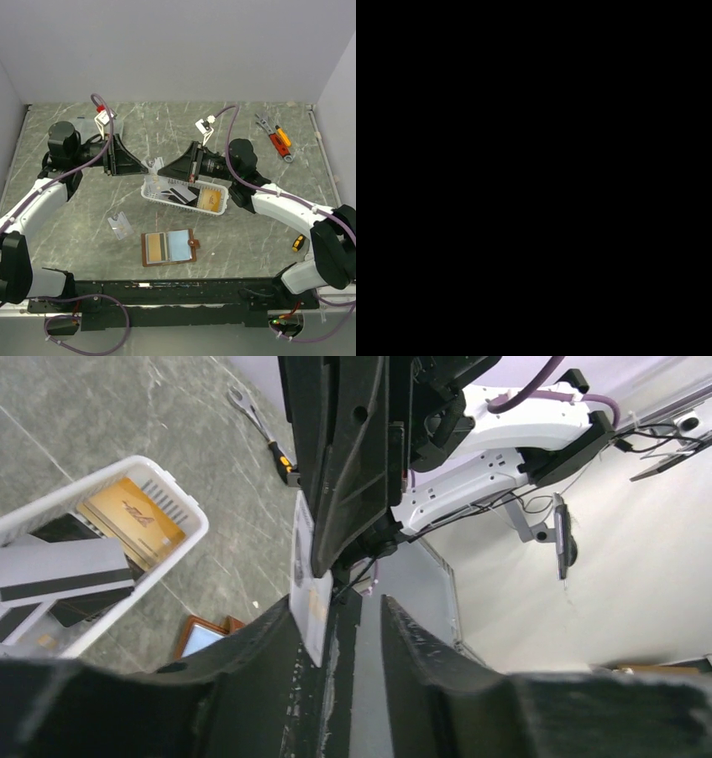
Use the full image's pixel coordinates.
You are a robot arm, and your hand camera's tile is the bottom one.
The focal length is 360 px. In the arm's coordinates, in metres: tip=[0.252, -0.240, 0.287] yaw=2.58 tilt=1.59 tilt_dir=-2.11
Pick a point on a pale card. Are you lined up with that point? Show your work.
Pale card: at (307, 584)
Where the gripper would land if lowered vertically: (90, 727)
Gap right in the image ~ -0.004 m
Gap up in the image ~ 0.015 m
Image right, in the arm's axes = (cos(yaw), sin(yaw)) = (cos(2.58), sin(2.58)) = (-0.846, 0.533)
Image up, in the arm's axes = (-sin(yaw), cos(yaw)) = (-0.533, -0.846)
Move = gap right * image right + gap up * image up = -0.004 * (-0.846, 0.533) + 0.015 * (-0.533, -0.846) = (-0.005, -0.015) m
New position = tip + move = (0.252, -0.240) + (-0.005, -0.015) = (0.247, -0.255) m
Distance to move = sqrt((-0.005)**2 + (-0.015)**2) = 0.016 m
Lined up (within 0.02 m)? 0.016 < 0.02, so yes
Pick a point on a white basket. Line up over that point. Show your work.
White basket: at (194, 524)
Where the gripper would land if lowered vertically: (90, 727)
Gap right in the image ~ 0.002 m
Gap up in the image ~ 0.211 m
Image right, in the arm's axes = (cos(yaw), sin(yaw)) = (cos(2.58), sin(2.58)) = (-0.846, 0.533)
Image up, in the arm's axes = (-sin(yaw), cos(yaw)) = (-0.533, -0.846)
Move = gap right * image right + gap up * image up = 0.002 * (-0.846, 0.533) + 0.211 * (-0.533, -0.846) = (-0.114, -0.177) m
New position = tip + move = (0.252, -0.240) + (-0.114, -0.177) = (0.138, -0.417) m
Distance to move = sqrt((-0.114)**2 + (-0.177)**2) = 0.211 m
Lined up to begin with (within 0.02 m)? 0.211 >= 0.02, so no
